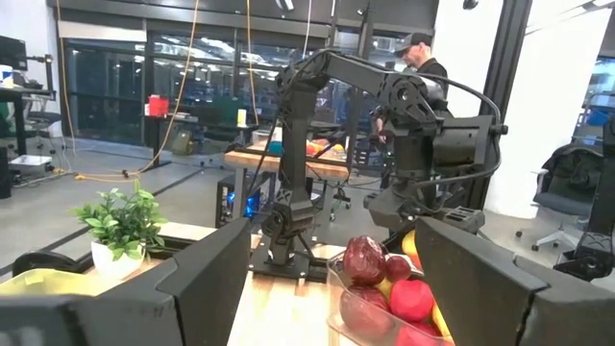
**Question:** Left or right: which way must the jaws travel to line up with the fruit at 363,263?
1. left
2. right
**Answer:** 2

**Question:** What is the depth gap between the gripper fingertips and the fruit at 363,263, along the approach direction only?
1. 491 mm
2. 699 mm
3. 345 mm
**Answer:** 3

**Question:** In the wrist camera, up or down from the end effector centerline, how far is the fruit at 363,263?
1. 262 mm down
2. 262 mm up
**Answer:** 1

